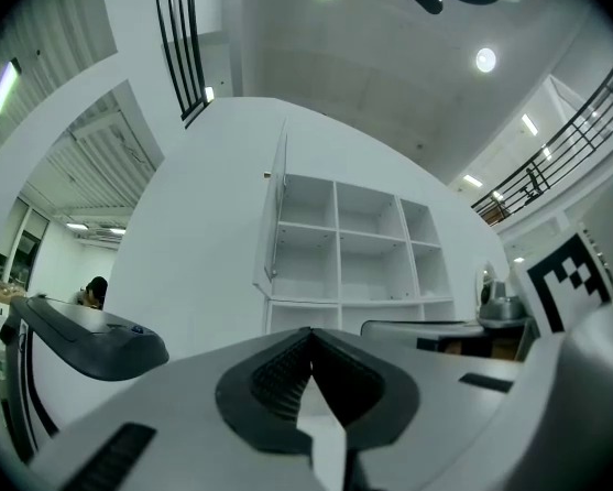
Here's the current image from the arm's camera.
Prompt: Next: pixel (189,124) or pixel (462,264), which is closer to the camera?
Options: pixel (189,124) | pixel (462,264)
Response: pixel (462,264)

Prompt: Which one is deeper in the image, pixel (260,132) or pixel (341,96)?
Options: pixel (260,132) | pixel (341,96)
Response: pixel (341,96)

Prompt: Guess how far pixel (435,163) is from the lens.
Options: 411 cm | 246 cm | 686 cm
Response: 411 cm

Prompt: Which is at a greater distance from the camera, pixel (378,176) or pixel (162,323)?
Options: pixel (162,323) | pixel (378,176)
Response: pixel (378,176)

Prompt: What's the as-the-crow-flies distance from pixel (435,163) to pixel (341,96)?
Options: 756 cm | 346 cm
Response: 346 cm

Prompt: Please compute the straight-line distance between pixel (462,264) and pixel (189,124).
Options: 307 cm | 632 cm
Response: 307 cm

